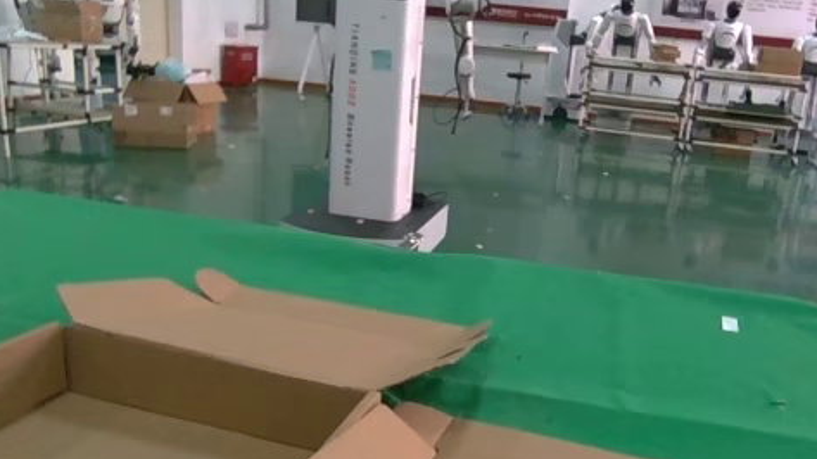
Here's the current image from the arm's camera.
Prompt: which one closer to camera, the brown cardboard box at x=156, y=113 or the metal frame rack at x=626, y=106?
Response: brown cardboard box

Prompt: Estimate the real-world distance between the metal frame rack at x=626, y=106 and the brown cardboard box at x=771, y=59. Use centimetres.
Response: 134.3

